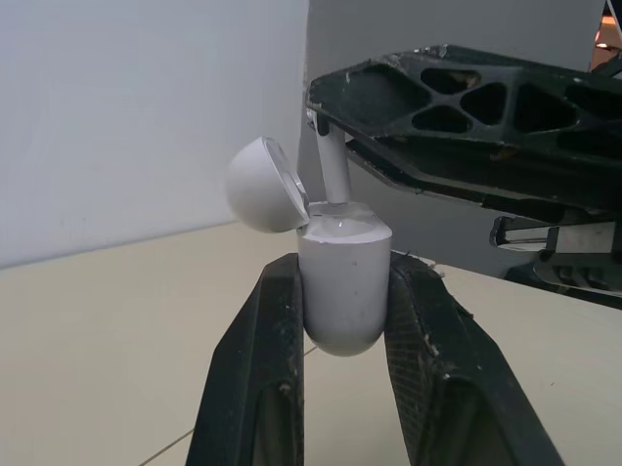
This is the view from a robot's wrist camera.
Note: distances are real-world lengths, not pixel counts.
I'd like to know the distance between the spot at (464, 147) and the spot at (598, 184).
Around 2.5 cm, point to point.
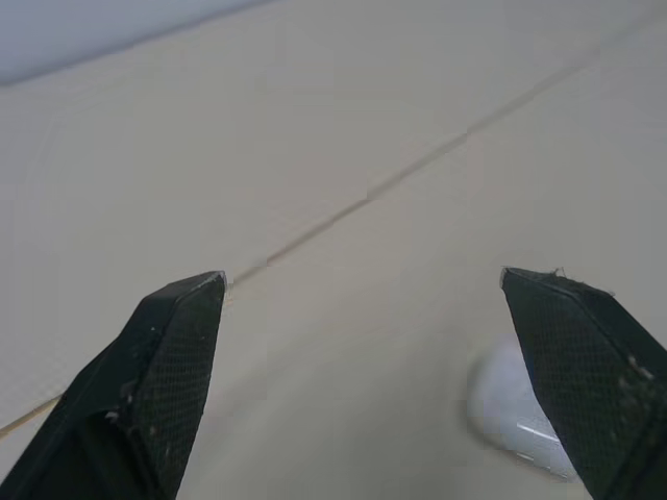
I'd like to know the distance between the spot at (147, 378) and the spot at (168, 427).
Around 1.1 cm, point to point.
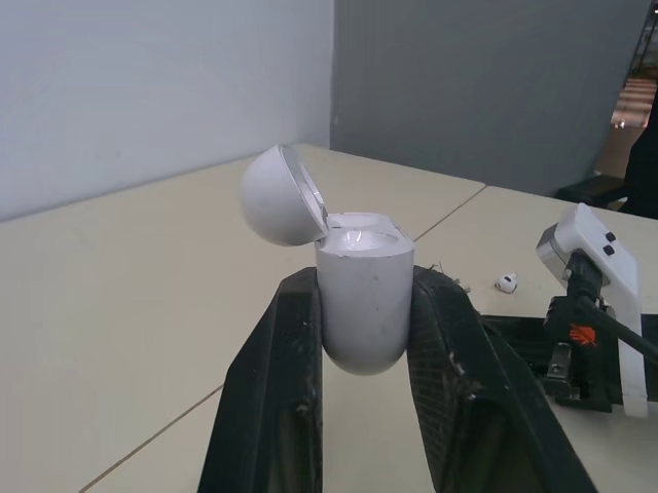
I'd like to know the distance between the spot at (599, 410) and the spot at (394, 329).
Around 19.5 cm, point to point.
